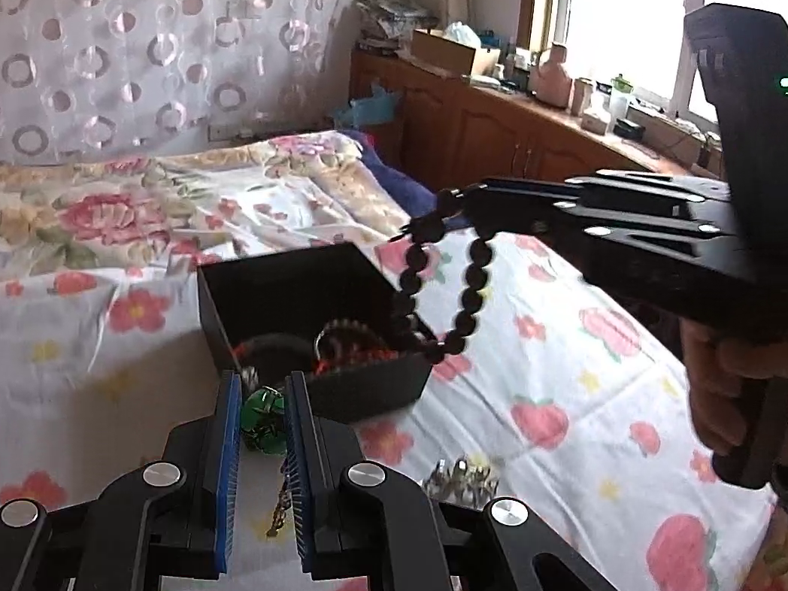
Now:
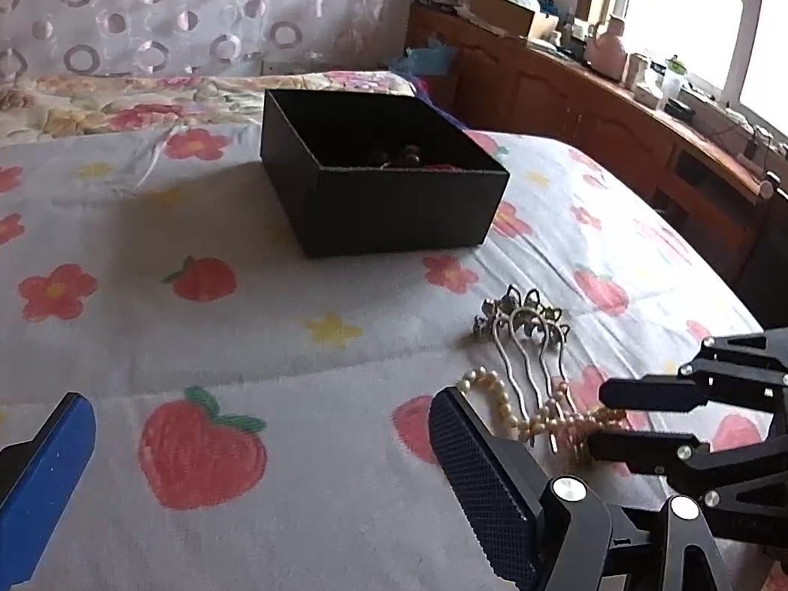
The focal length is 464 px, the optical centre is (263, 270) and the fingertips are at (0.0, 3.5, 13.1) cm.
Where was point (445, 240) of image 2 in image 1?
[381, 408]
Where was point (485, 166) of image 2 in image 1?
[412, 345]
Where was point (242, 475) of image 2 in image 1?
out of view
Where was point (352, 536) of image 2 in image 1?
out of view
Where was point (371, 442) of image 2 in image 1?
out of view
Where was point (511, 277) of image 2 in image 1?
[446, 434]
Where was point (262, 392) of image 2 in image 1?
out of view
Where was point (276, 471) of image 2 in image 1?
out of view
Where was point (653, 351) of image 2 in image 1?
[589, 477]
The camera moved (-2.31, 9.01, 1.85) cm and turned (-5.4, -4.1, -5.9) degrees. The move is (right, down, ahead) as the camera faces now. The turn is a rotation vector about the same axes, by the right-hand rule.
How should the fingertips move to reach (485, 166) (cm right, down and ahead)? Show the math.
Match in image 1: (412, 345)
Lens distortion: too large to triangulate
Depth by eye ≈ 26.8 cm
Right of the camera ≈ 14.3 cm
Down from the camera ≈ -6.7 cm
Offset = (right, down, depth) − fingertips = (14.3, -6.7, 26.8) − (0.0, 3.5, 13.1) = (14.3, -10.2, 13.7) cm
If I closed now, would that point be between the fingertips? no
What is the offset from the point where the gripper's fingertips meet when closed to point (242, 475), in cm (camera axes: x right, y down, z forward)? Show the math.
Match in image 1: out of view, so can't triangulate
Depth by eye ≈ 16.0 cm
Right of the camera ≈ -0.8 cm
Down from the camera ≈ 7.6 cm
Offset = (right, down, depth) − fingertips = (-0.8, 7.6, 16.0) − (0.0, 3.5, 13.1) = (-0.8, 4.1, 2.9) cm
If I closed now, would that point be between the fingertips? no
